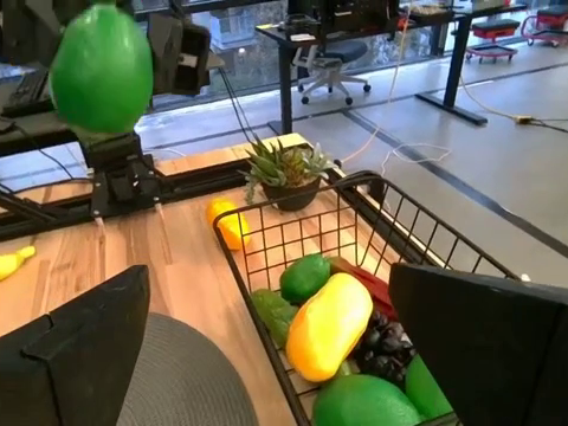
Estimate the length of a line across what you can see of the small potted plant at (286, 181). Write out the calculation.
Actual size ≈ 9.8 cm
Opposite edges: (285, 210), (289, 148)
Size in the image = √((289 − 285)² + (210 − 148)²) = 62 px
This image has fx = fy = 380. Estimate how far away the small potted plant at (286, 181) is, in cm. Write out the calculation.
Depth = focal length × actual size / size in the image = 380 × 9.8 / 62 = 60.1 cm
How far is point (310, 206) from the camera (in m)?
0.645
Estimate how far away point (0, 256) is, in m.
0.584
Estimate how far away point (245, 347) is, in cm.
43.1
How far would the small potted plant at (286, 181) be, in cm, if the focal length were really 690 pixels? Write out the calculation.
Depth = focal length × actual size / size in the image = 690 × 9.8 / 62 = 109.1 cm
